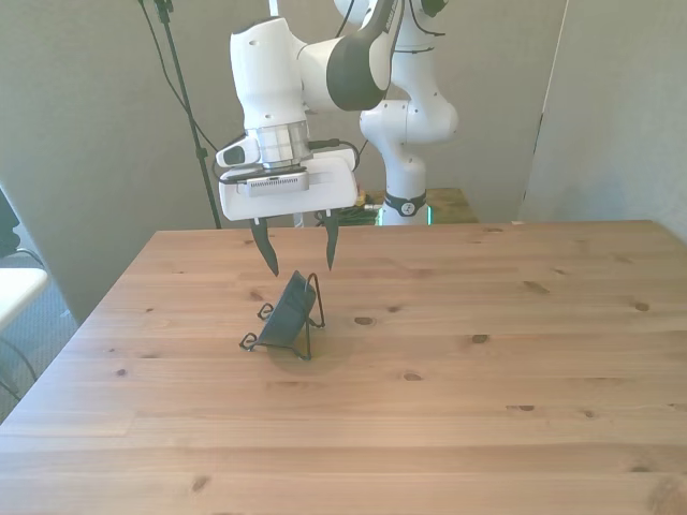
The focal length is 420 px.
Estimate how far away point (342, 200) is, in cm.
60.3
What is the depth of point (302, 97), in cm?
59.7
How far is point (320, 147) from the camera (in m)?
0.590
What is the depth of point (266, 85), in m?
0.528
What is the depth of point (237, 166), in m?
0.583
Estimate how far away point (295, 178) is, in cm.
59.9
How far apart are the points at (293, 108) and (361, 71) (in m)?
0.100
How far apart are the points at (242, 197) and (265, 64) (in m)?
0.184
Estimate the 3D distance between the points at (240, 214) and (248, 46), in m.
0.224
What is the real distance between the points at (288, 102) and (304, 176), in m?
0.101
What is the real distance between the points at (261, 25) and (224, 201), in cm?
23.6
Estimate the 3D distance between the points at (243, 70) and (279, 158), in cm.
11.5
